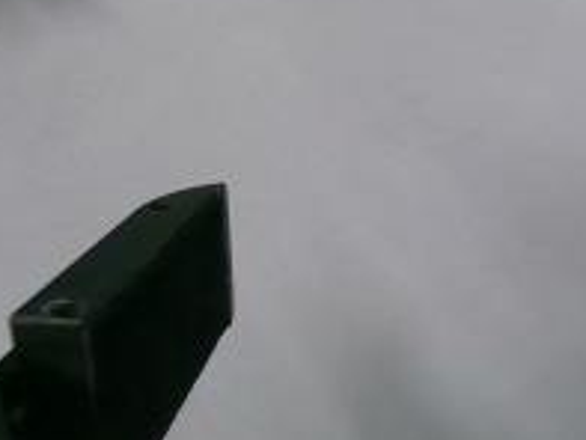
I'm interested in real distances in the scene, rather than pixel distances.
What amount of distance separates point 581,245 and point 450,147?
0.045 m

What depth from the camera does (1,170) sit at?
220mm

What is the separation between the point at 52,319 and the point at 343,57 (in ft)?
0.512

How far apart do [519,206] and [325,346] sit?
5.6 centimetres

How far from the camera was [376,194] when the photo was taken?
0.548ft

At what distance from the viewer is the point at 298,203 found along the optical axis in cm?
17.3

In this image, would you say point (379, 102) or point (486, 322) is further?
point (379, 102)

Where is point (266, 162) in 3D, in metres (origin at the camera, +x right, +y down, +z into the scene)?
(-0.007, -0.017, 0.187)

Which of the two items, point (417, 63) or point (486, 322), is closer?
point (486, 322)

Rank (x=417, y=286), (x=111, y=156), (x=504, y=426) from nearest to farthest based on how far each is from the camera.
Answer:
(x=504, y=426) < (x=417, y=286) < (x=111, y=156)

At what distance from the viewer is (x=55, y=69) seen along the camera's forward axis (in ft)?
0.813

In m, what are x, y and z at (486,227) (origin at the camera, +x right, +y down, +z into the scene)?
(0.046, 0.002, 0.151)

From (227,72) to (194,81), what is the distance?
11 millimetres

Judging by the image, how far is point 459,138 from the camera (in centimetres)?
17.0

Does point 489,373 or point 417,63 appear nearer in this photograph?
point 489,373

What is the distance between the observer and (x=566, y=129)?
160 mm

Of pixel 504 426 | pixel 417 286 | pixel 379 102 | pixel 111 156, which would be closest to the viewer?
pixel 504 426

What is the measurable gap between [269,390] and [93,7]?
0.620ft

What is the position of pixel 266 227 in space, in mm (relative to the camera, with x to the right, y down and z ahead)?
(-6, 2, 172)

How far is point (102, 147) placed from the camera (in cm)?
21.2

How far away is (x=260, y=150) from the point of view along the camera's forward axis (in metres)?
0.190

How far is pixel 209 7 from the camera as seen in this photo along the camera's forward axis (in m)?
0.245
